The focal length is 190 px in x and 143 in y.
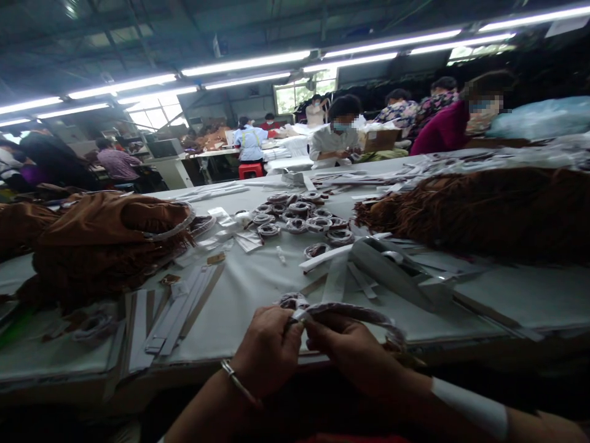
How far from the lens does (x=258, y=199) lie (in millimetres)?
1065

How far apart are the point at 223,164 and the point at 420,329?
501.5 centimetres

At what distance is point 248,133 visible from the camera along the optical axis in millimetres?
2673

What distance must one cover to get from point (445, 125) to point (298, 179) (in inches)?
50.32

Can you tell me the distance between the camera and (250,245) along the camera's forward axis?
651mm

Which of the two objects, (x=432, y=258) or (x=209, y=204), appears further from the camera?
(x=209, y=204)

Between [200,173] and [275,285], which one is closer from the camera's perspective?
[275,285]

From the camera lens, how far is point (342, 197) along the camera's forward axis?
1.014 meters

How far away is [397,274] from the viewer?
0.492 meters

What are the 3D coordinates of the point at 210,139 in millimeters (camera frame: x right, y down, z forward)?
(-1505, -1950, 3190)

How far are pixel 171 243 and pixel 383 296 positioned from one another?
65.2 cm

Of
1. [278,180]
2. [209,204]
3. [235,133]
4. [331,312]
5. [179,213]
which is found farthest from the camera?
[235,133]

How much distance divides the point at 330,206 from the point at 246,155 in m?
2.418

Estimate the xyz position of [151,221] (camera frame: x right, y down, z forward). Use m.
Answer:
(-0.474, -0.001, 0.551)

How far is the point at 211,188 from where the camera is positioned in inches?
49.03

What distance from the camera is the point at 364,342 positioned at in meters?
0.263

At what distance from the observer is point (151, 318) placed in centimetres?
40.3

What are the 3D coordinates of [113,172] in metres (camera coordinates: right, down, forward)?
(-2.660, -0.967, 2.342)

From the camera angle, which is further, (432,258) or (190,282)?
(432,258)

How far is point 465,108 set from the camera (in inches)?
65.87

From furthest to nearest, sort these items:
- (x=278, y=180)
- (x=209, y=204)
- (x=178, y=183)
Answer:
(x=178, y=183) > (x=278, y=180) > (x=209, y=204)

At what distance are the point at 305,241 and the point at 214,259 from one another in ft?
1.059

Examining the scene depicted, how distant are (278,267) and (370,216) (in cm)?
47.9
